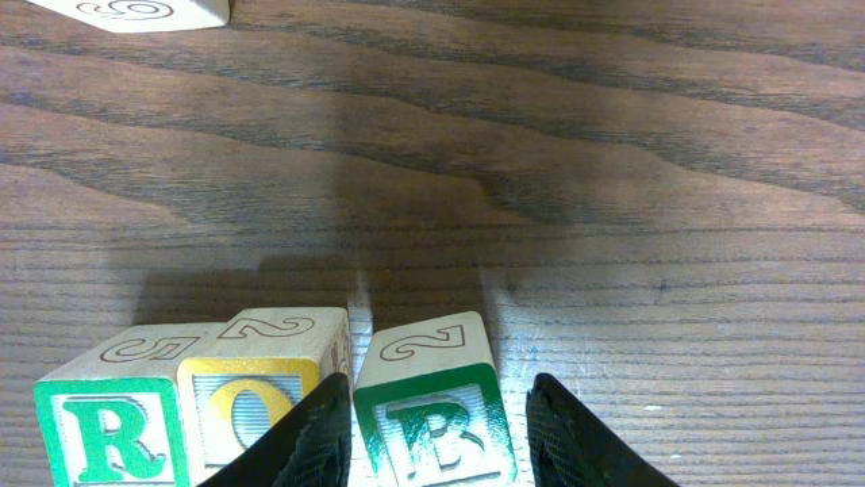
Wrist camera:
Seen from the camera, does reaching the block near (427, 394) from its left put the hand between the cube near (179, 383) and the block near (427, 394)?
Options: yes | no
yes
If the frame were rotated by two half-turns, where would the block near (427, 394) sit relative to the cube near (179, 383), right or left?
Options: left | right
right
